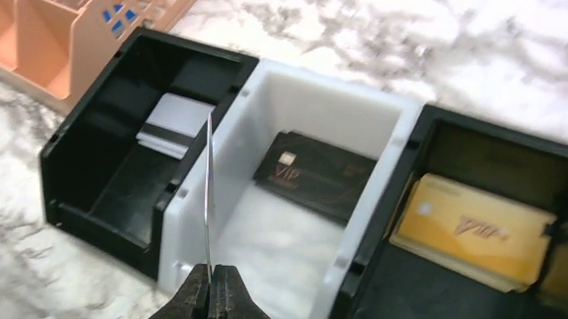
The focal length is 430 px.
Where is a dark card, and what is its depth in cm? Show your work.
Pixel: (316, 163)
Edges: (298, 204), (327, 143)
Apparent span = √((327 - 298)² + (204 - 143)²) = 68 px
True span ≈ 5.8 cm
Depth = focal length · true span / apparent span = 430 · 5.8 / 68 = 36.7 cm
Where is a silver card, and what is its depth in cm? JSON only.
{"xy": [168, 124], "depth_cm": 40.0}
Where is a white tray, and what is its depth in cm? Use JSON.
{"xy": [307, 90], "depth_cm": 31.2}
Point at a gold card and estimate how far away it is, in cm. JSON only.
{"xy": [473, 228], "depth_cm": 29.9}
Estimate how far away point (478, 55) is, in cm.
37.6
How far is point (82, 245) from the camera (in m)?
0.376
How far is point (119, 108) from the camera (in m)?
0.370
